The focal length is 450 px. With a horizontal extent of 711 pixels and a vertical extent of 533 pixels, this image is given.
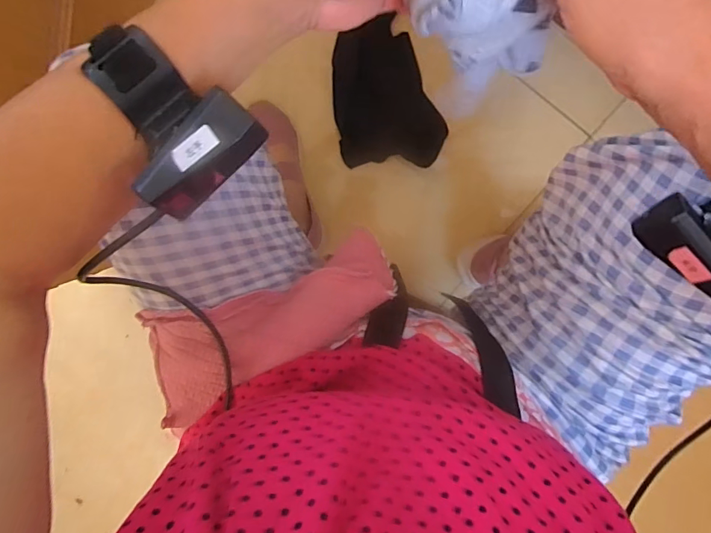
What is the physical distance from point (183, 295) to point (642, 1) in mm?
319

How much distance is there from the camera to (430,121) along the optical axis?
70.3cm

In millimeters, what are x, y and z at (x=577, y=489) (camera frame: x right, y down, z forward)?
(121, 123, 265)

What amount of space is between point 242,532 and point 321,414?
8.8 centimetres

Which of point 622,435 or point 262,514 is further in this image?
point 622,435

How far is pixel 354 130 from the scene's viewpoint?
71.0 centimetres

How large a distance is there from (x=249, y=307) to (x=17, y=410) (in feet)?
0.610

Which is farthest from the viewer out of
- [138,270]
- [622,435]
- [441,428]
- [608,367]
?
[622,435]

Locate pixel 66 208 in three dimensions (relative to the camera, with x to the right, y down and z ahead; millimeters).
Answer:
(-147, -30, 218)

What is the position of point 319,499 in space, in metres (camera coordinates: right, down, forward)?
(-0.018, 0.115, 0.223)

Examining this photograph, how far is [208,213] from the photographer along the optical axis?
32.1cm

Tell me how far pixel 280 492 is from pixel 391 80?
0.610 metres

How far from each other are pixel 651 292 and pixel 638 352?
49mm

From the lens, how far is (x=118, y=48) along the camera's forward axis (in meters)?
0.211

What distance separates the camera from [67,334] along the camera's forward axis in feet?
2.564

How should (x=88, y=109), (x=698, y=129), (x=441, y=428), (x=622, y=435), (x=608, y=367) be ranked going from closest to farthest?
(x=88, y=109), (x=698, y=129), (x=441, y=428), (x=608, y=367), (x=622, y=435)

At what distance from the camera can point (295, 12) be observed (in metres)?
0.246

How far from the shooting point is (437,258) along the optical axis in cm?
87.2

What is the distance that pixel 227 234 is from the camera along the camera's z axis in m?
0.339

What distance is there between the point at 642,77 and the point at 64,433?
1000mm

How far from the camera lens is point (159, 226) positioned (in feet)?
0.989

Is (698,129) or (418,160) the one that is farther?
(418,160)

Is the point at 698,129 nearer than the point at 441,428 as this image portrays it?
Yes
